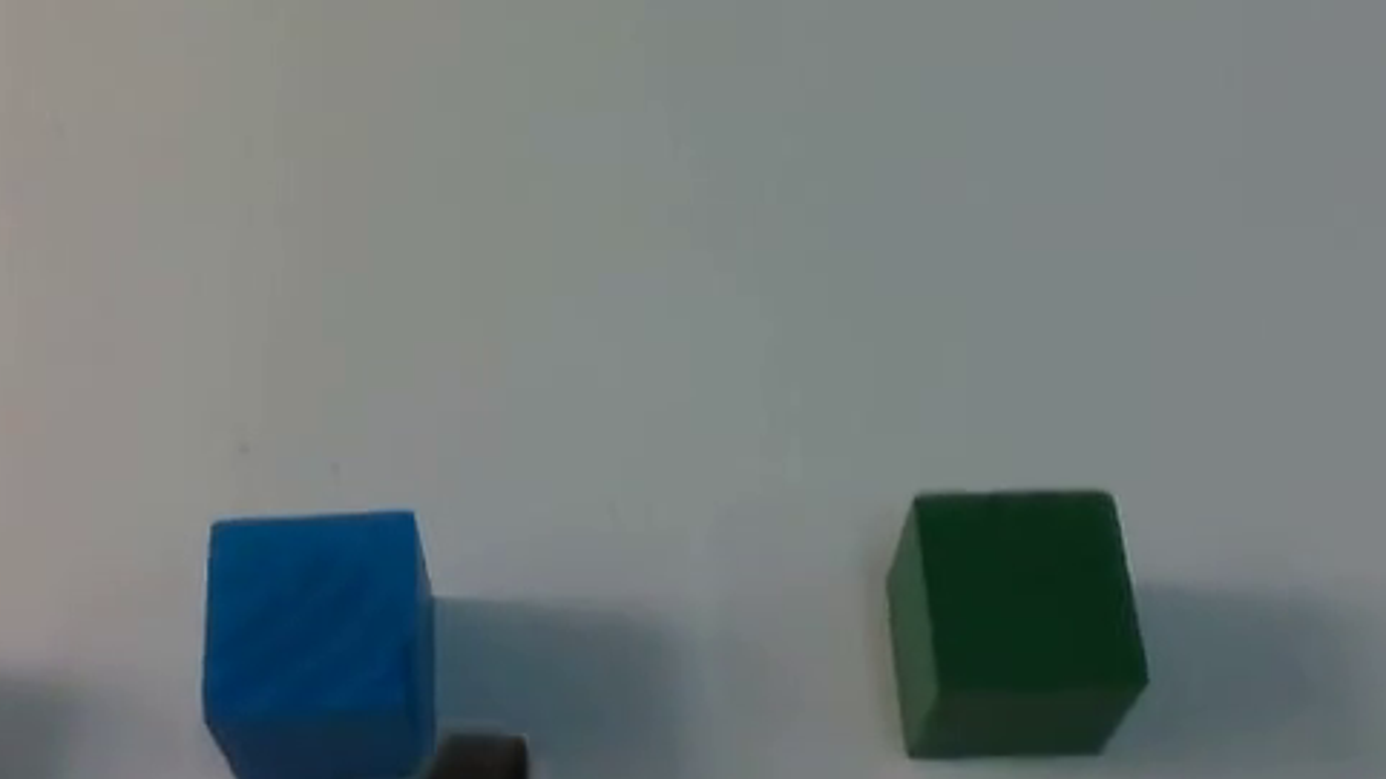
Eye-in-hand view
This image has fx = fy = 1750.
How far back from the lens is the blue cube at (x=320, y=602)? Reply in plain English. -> Along the camera's viewing axis, the blue cube at (x=320, y=602) is 0.412 m out.
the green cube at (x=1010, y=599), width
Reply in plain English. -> Width-wise, the green cube at (x=1010, y=599) comes in at 0.061 m.
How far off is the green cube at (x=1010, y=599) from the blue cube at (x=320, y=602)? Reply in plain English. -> A straight line from the blue cube at (x=320, y=602) to the green cube at (x=1010, y=599) would be 0.162 m long.
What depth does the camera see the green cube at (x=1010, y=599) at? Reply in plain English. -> The z-distance from the camera to the green cube at (x=1010, y=599) is 0.413 m.
